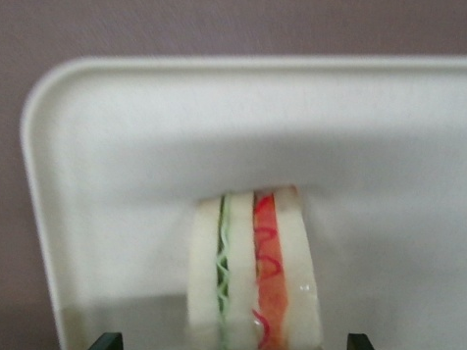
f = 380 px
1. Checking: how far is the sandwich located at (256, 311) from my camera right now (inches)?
5.6
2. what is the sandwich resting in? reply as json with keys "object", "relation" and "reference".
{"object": "sandwich", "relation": "in", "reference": "tray"}
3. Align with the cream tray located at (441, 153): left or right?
right
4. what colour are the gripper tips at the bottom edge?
black
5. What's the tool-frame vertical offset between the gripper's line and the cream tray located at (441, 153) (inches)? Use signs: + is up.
3.1
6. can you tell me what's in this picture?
a toy-looking sandwich with green and red fillings sits in a whitish tray on a brownish surface, with the dark tips of a gripper just showing at the bottom.
